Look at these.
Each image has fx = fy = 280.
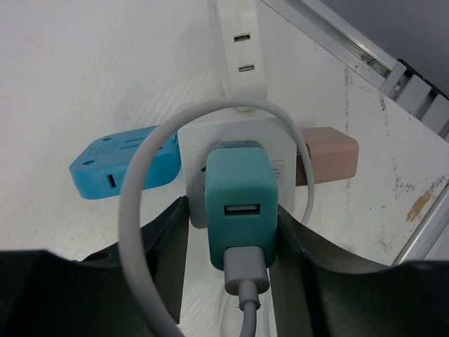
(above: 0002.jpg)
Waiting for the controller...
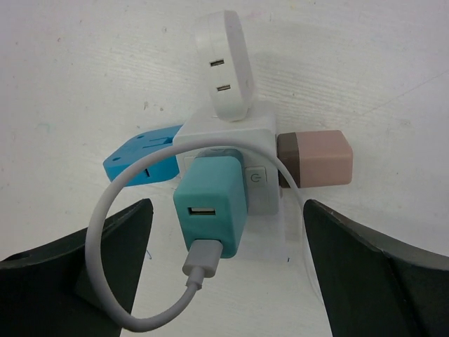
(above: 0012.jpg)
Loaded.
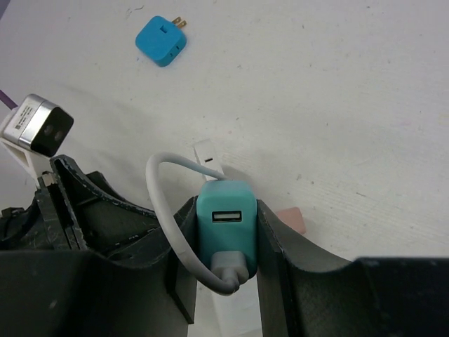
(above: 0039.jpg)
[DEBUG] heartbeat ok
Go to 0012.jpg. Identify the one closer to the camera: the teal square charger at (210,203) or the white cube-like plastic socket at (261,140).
the teal square charger
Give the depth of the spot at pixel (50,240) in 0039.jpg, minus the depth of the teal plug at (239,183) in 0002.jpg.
8.9 cm
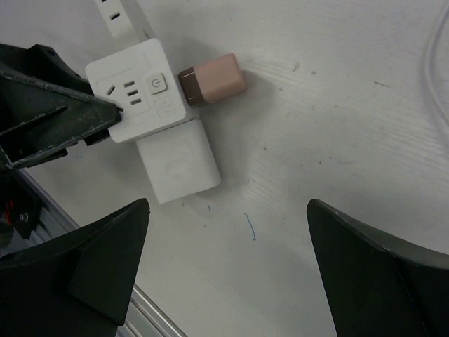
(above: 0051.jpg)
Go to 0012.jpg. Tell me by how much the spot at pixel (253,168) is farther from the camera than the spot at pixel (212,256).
3.9 cm
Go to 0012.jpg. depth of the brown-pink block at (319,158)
17.1 cm
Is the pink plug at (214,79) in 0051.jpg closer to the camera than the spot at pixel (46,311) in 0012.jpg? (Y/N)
N
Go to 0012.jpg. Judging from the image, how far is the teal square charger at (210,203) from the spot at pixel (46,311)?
7.2 cm
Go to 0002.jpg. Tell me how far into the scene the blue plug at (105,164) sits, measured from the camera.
13.8 cm
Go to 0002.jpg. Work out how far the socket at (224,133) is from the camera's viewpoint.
13.1 cm
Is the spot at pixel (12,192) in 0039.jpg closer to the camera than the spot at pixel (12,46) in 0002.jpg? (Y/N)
N
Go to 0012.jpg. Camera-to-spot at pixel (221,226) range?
12.9 cm
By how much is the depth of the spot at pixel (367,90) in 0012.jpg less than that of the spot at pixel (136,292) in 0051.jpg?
9.4 cm
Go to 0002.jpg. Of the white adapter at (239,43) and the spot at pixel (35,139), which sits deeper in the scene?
the spot at pixel (35,139)
